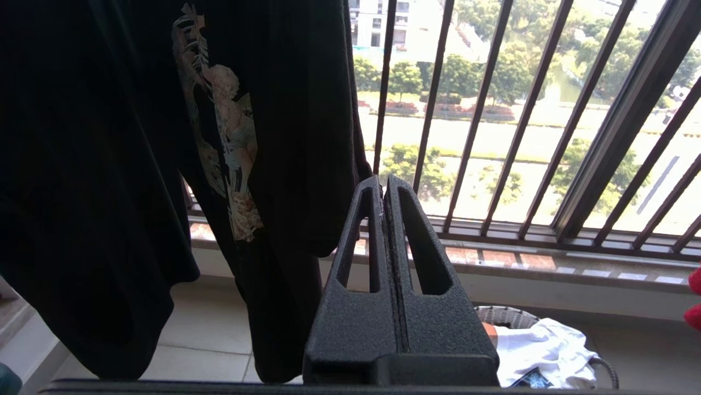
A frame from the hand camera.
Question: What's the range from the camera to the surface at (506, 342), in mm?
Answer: Roughly 900 mm from the viewpoint.

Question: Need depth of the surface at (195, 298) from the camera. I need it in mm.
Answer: Roughly 1440 mm from the viewpoint.

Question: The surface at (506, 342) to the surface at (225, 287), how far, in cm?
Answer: Close to 108.2 cm.

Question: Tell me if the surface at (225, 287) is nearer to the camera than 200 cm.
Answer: yes

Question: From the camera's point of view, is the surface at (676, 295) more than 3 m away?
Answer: no

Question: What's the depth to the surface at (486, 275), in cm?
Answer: The depth is 126.6 cm.

